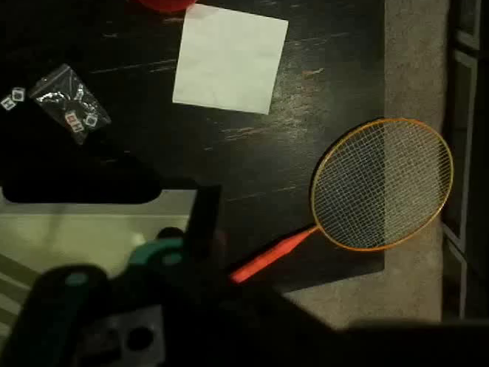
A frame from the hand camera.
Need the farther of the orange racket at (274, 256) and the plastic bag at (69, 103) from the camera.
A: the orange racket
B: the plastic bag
A: the orange racket
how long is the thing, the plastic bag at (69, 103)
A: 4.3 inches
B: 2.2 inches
A: 4.3 inches
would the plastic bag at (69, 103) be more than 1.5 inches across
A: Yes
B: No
A: Yes
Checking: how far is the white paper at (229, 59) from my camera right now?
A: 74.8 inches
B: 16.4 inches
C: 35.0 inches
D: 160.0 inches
C: 35.0 inches
